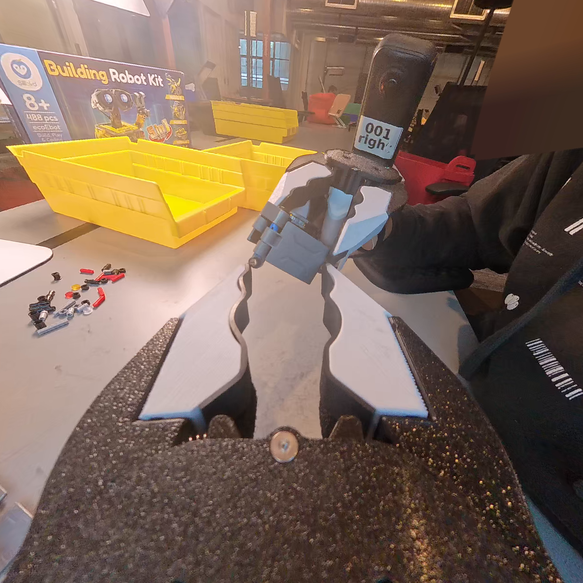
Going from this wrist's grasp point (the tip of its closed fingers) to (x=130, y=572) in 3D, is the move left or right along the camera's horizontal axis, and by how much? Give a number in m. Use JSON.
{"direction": "left", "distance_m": 0.024}

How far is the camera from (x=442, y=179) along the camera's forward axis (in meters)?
0.95

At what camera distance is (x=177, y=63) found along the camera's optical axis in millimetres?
562

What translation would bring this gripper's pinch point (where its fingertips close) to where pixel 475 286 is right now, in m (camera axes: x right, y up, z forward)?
(0.289, -0.006, 0.231)

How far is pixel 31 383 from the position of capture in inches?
7.91

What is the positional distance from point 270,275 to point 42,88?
0.51 metres

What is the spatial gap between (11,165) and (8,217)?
1.99 metres

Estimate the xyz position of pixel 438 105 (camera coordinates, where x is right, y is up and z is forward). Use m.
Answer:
(0.714, 0.904, 1.190)

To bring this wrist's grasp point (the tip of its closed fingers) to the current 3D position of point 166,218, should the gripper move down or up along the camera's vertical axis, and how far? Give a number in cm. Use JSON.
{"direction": "up", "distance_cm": 8.9}

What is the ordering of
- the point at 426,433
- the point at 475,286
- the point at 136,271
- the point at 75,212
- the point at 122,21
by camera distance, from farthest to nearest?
the point at 122,21 → the point at 75,212 → the point at 475,286 → the point at 136,271 → the point at 426,433

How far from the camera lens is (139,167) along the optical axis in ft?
1.79

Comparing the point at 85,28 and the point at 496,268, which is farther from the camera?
the point at 85,28

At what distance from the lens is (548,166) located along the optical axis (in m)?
0.25

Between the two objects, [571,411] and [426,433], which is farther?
[571,411]

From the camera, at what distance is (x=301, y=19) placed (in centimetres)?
433.2

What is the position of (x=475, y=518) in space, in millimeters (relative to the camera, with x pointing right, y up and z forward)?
(32, -40, 43)

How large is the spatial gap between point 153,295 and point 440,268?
395 millimetres

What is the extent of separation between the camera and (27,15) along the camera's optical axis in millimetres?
398

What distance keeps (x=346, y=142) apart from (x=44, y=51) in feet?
3.40

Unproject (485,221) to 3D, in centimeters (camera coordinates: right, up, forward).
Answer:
(24.8, 8.9, 31.3)

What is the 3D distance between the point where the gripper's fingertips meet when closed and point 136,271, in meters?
0.28

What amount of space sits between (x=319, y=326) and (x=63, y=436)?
0.23 m

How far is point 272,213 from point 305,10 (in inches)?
252.31

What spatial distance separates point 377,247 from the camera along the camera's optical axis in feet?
1.11

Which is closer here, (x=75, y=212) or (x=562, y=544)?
(x=562, y=544)

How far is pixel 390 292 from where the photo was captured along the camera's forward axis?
35.1cm

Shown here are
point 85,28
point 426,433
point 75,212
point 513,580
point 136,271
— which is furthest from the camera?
point 85,28
